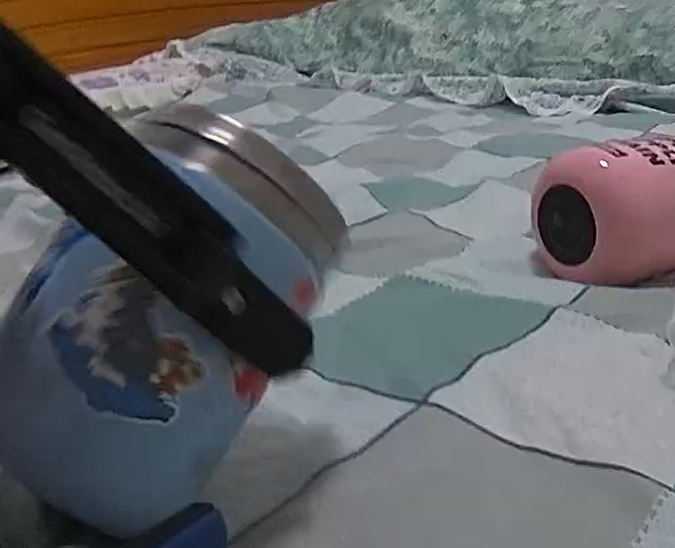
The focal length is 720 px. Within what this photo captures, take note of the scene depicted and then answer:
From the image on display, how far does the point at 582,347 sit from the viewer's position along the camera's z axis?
1.000 feet

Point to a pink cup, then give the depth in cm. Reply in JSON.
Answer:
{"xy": [629, 216], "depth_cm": 36.3}

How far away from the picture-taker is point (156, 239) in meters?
0.147

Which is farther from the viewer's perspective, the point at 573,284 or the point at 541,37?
the point at 541,37

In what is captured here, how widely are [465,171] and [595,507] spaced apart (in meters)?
0.488

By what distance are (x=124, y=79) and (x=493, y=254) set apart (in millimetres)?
1167

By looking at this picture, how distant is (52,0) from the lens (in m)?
1.656

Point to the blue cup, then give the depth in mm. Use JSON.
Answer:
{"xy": [141, 338], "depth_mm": 173}

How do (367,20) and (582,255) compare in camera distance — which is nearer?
(582,255)

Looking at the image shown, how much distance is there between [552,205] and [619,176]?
0.044 metres

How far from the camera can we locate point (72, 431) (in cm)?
17.3

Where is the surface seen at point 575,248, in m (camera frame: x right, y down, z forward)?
(0.130, -0.015, 0.386)

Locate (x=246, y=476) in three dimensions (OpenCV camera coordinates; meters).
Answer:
(-0.033, 0.068, 0.242)

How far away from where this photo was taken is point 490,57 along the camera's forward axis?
121.5 cm

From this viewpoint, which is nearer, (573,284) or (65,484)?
(65,484)

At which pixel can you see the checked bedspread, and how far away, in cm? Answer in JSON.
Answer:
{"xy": [561, 514], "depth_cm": 20.4}

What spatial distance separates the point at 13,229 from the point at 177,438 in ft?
1.557

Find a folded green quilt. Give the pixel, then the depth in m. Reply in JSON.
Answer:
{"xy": [658, 46], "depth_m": 0.970}

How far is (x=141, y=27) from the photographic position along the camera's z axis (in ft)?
6.091

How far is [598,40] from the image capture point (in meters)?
1.082

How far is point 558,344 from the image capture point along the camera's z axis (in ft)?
1.015
